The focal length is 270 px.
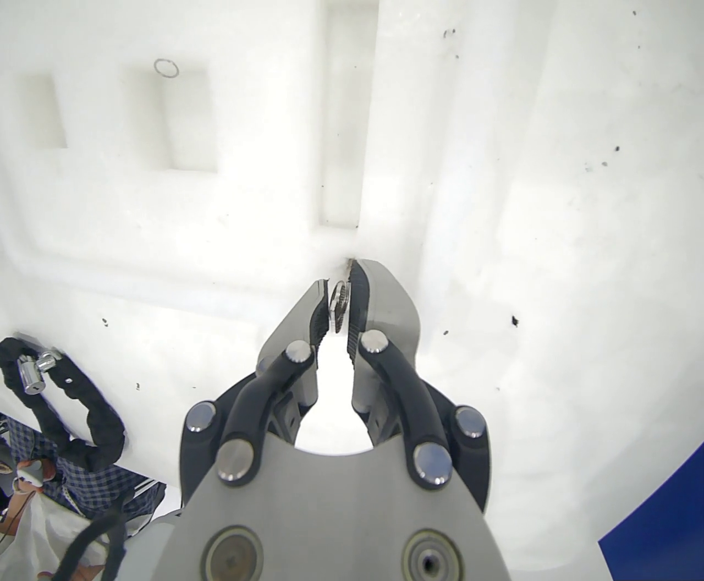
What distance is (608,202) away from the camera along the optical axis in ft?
0.425

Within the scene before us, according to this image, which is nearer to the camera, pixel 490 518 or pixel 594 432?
pixel 594 432

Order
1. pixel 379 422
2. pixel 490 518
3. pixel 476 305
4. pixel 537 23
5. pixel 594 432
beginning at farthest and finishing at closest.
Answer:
pixel 490 518 > pixel 594 432 > pixel 476 305 > pixel 537 23 > pixel 379 422

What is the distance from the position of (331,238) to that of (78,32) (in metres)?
0.169

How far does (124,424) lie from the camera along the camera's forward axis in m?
0.323

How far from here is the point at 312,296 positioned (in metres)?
0.114

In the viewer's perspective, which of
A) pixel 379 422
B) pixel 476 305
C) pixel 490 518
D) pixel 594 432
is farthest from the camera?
pixel 490 518

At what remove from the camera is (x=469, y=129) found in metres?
0.102

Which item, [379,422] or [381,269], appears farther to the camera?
[381,269]

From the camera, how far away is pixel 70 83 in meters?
0.128

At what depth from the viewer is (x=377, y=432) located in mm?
82

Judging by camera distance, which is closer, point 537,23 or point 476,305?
point 537,23

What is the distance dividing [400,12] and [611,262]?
169 millimetres

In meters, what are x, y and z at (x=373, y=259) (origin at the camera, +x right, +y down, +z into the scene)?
(0.015, -0.012, 0.137)

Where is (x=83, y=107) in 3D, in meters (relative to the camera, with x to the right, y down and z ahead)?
(-0.143, -0.096, 0.132)

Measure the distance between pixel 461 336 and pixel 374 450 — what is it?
14.0 centimetres

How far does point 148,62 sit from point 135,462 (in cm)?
49.3

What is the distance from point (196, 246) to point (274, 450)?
0.437 ft

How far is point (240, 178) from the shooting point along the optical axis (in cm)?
13.3

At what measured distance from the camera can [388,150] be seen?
0.113 meters

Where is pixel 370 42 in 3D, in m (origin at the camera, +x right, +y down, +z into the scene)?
(0.011, -0.094, 0.099)

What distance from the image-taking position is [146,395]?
11.18 inches
